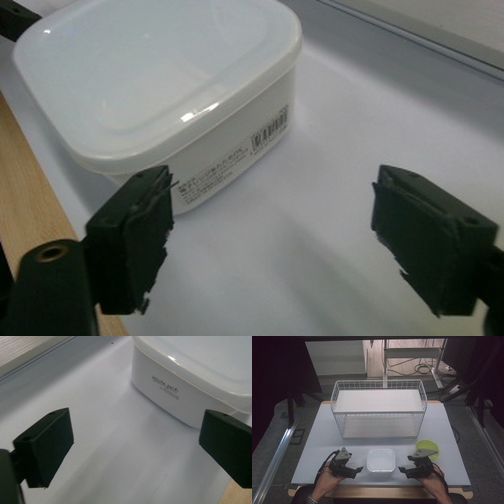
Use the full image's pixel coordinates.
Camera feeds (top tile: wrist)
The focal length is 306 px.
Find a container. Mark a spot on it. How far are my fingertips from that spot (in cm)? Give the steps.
Where the fingertips would meet: pixel (271, 185), depth ≈ 11.2 cm
Container: pixel (161, 84), depth ≈ 12.6 cm
Forward = object depth - fingertip depth = 12.6 - 11.2 = 1.4 cm
Right of the fingertips ≈ -4.4 cm
Down from the fingertips ≈ -4.1 cm
Straight-line distance = sqrt(forward^2 + right^2 + down^2) = sqrt(1.4^2 + (-4.4)^2 + (-4.1)^2) = 6.2 cm
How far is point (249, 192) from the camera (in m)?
0.165
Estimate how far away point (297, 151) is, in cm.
17.4
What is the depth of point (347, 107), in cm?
18.6
